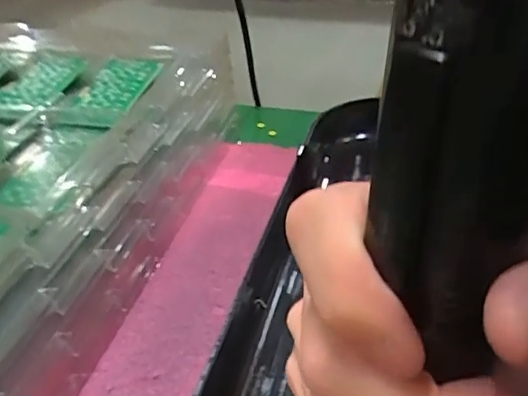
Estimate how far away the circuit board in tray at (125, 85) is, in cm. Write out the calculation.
Edge pixels: (76, 104), (163, 64)
Real size: about 7.6 cm
Apparent size = sqrt((163 - 76)^2 + (104 - 64)^2) = 96 px
Focal length: about 560 px
Depth = focal length * real size / apparent size = 560 * 7.6 / 96 = 44.3 cm
